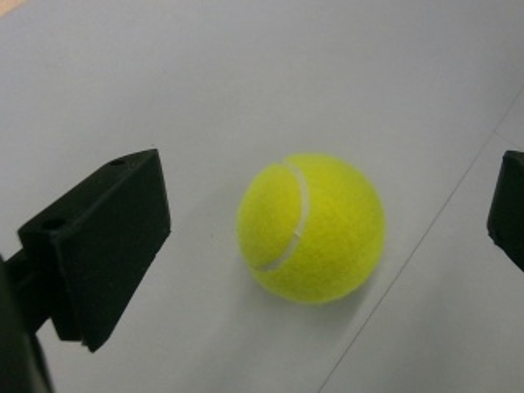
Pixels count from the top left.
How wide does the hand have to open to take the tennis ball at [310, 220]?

6.0 cm.

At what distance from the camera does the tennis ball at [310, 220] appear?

13.1 cm.

